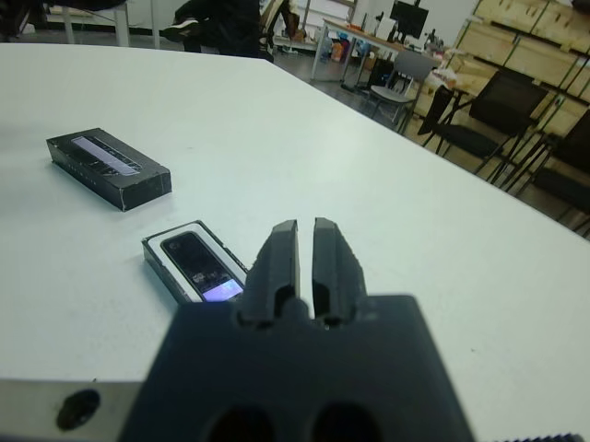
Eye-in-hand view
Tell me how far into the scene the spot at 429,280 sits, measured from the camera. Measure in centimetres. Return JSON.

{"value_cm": 28.4}

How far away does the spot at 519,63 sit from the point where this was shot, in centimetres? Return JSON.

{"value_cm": 210.4}

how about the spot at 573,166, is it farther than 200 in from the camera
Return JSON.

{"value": false}

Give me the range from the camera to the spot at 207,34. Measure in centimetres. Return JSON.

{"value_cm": 196.6}

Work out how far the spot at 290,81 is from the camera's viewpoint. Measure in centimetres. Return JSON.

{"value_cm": 74.0}

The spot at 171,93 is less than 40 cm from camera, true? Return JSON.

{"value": false}

